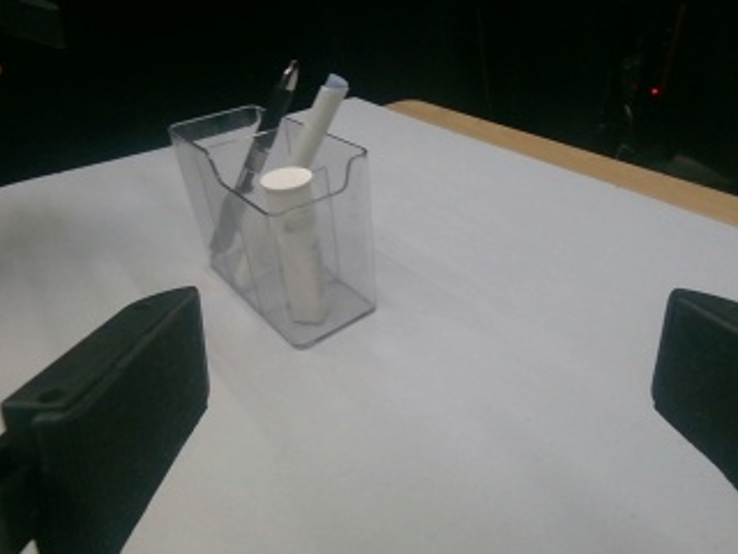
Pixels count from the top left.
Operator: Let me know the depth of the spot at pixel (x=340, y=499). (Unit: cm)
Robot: 20.8
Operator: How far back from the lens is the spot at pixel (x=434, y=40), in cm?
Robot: 139.8
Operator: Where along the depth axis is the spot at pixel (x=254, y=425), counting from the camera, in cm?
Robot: 24.2
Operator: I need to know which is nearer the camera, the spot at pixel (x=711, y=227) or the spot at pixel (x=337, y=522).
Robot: spot at pixel (x=337, y=522)
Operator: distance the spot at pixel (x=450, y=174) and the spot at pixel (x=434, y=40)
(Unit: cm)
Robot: 109.0
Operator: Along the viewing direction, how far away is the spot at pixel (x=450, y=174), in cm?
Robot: 47.3
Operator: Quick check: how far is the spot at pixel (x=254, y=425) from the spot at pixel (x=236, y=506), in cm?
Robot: 4.1
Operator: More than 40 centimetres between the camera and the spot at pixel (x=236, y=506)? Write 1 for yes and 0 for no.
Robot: 0
